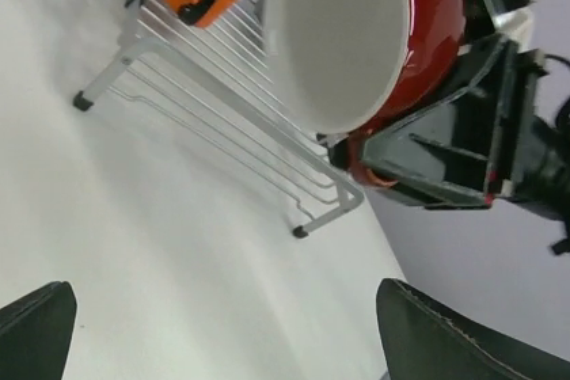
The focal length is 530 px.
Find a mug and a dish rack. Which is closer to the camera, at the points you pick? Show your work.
Mug: at (365, 22), depth: about 26.2 cm
Dish rack: at (202, 76), depth: about 43.4 cm
Compare the depths: 26.2 < 43.4
Answer: mug
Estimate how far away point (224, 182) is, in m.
0.557
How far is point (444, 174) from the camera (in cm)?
30.6
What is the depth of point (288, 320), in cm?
54.8
